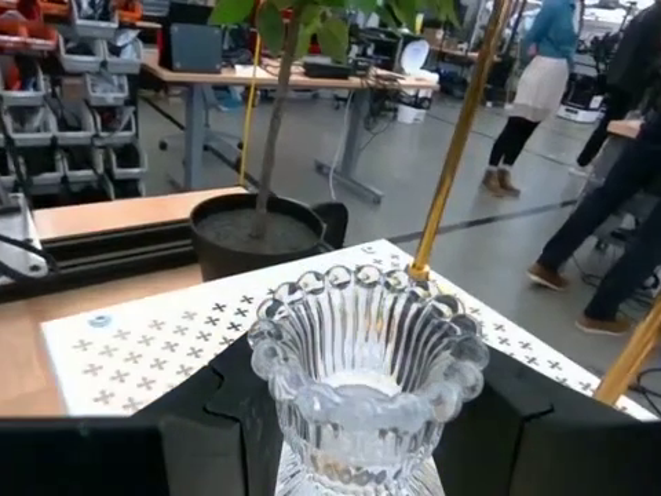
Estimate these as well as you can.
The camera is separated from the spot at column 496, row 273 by 240.0 centimetres.
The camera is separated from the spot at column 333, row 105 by 519.8 centimetres.
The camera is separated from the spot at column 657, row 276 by 255.6 centimetres.
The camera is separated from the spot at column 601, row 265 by 267.6 centimetres.
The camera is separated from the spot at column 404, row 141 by 444.8 centimetres.
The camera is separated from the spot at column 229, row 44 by 208.3 centimetres.
